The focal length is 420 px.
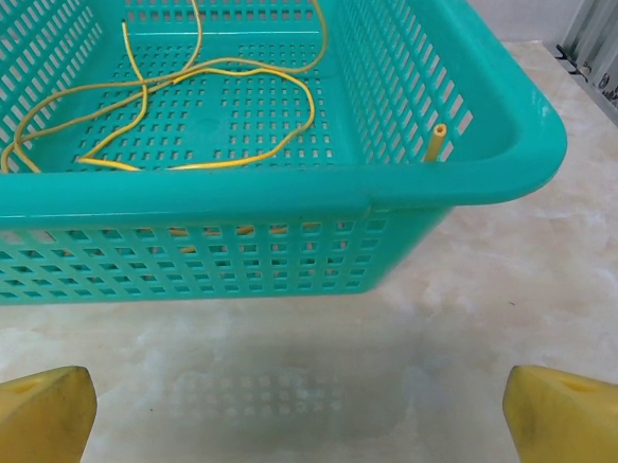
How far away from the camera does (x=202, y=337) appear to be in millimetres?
186

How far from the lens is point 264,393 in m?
0.171

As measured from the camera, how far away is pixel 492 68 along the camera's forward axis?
0.469 feet

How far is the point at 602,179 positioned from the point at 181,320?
0.270 m

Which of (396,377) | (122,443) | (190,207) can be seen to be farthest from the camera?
(396,377)

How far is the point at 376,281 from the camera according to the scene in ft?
0.613

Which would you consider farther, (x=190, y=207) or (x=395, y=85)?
(x=395, y=85)

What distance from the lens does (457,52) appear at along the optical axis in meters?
0.160

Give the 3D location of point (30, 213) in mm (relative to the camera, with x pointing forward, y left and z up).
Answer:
(94, 64, 4)

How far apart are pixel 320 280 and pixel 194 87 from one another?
0.693 ft

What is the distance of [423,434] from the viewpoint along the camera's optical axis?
163mm

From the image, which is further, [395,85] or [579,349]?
[395,85]

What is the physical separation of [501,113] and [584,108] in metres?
0.257

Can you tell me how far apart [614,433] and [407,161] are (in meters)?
0.144

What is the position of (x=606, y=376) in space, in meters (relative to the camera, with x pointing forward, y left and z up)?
(0.181, -0.129, -0.063)

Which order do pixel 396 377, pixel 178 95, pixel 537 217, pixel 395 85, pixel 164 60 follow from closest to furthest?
pixel 396 377 < pixel 395 85 < pixel 537 217 < pixel 178 95 < pixel 164 60

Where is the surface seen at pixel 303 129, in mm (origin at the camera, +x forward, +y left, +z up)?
(278, 4, 68)

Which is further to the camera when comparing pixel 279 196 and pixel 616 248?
pixel 616 248

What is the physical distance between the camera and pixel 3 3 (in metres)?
0.238

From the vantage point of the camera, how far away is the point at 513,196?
10.6 centimetres

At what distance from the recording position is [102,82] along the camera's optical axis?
1.020ft

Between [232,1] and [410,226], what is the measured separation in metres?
0.304

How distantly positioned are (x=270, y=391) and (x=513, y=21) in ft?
1.412
